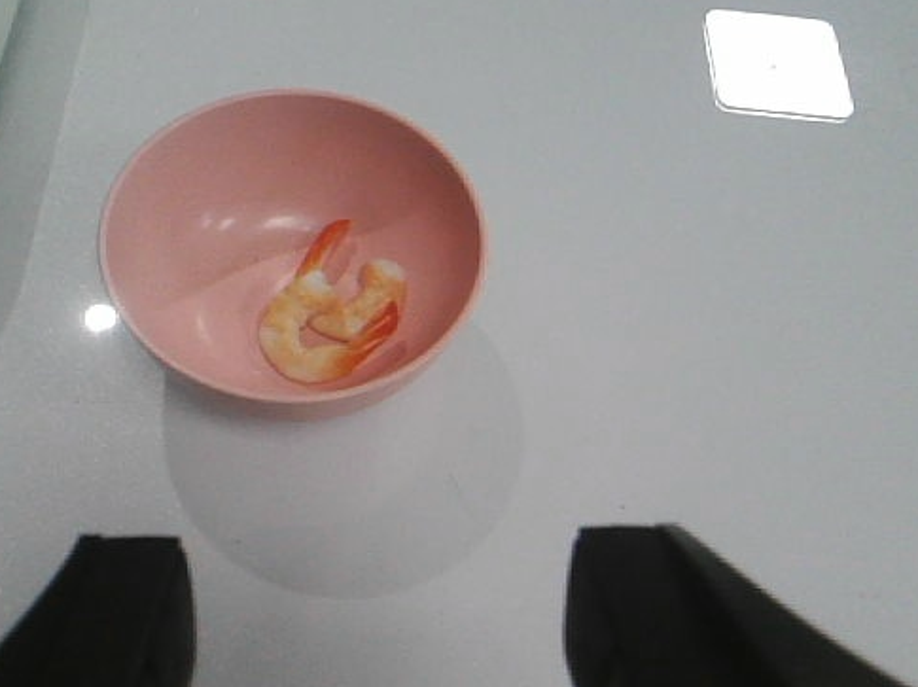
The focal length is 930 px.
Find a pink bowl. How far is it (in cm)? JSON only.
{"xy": [212, 214], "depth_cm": 36.5}
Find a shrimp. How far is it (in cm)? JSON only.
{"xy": [305, 296], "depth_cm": 35.8}
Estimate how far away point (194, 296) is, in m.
0.358
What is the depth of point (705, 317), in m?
0.385
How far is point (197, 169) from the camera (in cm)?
35.5
